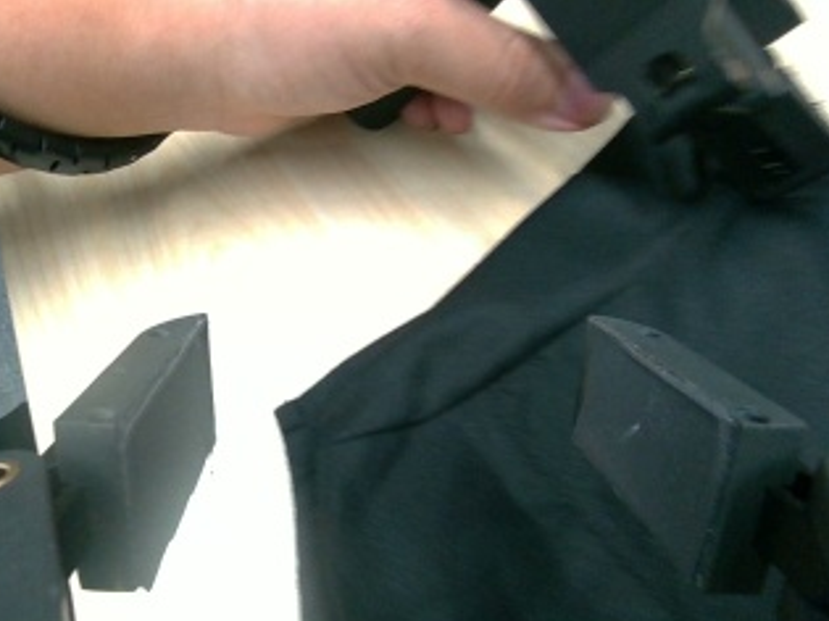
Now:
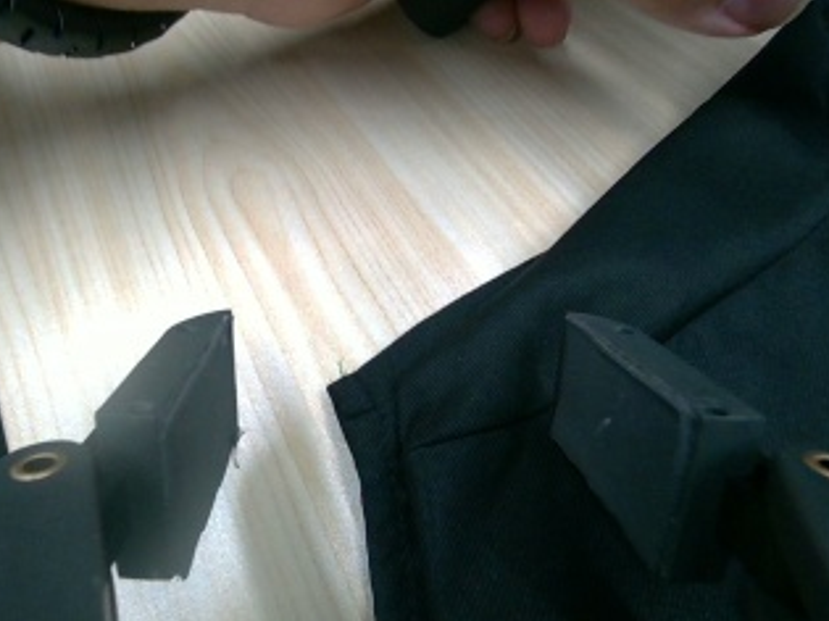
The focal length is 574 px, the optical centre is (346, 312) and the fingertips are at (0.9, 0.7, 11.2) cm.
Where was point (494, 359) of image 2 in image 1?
[393, 382]
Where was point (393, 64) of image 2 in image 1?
[340, 154]
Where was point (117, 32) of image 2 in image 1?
[119, 154]
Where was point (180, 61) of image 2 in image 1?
[175, 162]
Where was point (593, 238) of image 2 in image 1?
[472, 285]
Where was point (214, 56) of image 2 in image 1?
[201, 156]
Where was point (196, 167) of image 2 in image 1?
[184, 245]
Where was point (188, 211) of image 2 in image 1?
[178, 280]
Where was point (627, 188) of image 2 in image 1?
[506, 245]
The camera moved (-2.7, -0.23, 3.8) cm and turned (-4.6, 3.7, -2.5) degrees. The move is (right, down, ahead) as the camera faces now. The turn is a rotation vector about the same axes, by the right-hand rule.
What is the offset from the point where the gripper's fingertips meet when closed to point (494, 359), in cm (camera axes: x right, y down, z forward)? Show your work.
In image 1: (393, 382)
Lens distortion: small
With the camera's turn undone = (393, 382) rotated by (4.6, -3.7, 2.5) degrees = (354, 337)
Disparity in x = 354 - 494 = -140 px
Pixels from centre = 354 - 346 = 8 px
Depth = (focal length · move right - pixels from centre · move ahead) / disparity = (574 · (-2.7) - 8 · 3.8) / (-140) = (-1549.8 - 30.4) / (-140) = -1580.2 / (-140) = 11.3 cm
Right of the camera = (x - centre x) · depth / focal length = (494 - 346) · 11.3 / 574 = 2.9 cm
Down from the camera = (y - centre y) · depth / focal length = (359 - 312) · 11.3 / 574 = 0.9 cm
Offset = (right, down, depth) - fingertips = (2.9, 0.9, 11.3) - (0.9, 0.7, 11.2) = (2.0, 0.2, 0.1) cm
Between the fingers? maybe
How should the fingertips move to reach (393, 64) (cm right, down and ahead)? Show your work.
In image 1: (340, 154)
Lens distortion: small
With the camera's turn undone = (340, 154) rotated by (4.6, -3.7, 2.5) degrees = (310, 102)
Disparity in x = 310 - 393 = -83 px
Pixels from centre = 310 - 346 = -36 px
Depth = (focal length · move right - pixels from centre · move ahead) / disparity = (574 · (-2.7) - (-36) · 3.8) / (-83) = (-1549.8 - (-136.8)) / (-83) = -1413 / (-83) = 17.0 cm
Right of the camera = (x - centre x) · depth / focal length = (393 - 346) · 17.0 / 574 = 1.4 cm
Down from the camera = (y - centre y) · depth / focal length = (64 - 312) · 17.0 / 574 = -7.3 cm
Offset = (right, down, depth) - fingertips = (1.4, -7.3, 17.0) - (0.9, 0.7, 11.2) = (0.5, -8.0, 5.8) cm
Between the fingers? no
